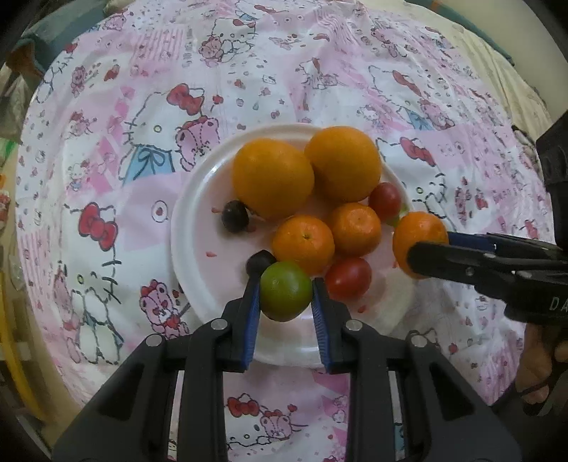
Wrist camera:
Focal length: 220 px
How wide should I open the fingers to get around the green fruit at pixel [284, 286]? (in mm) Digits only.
27
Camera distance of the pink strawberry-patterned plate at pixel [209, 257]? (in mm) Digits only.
152
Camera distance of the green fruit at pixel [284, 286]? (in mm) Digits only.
106
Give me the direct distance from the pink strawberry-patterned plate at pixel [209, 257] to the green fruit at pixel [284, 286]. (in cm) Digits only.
7.1
